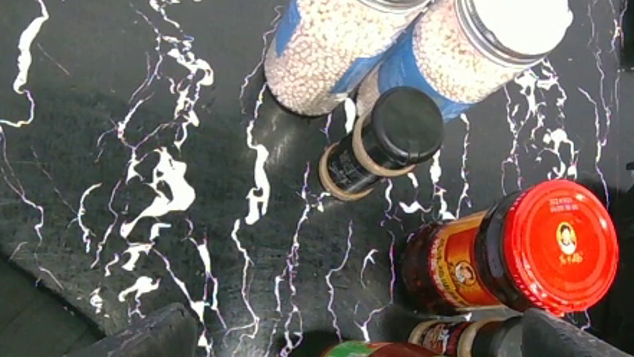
[request] So is the red-lidded jar at (x=544, y=249) left of the fingers, or right of them?
1. left
2. right
[reply] 2
[request] After going 0.07 metres forward, am I still short of the red-lidded jar at (x=544, y=249)?
1. Yes
2. No
[reply] 1
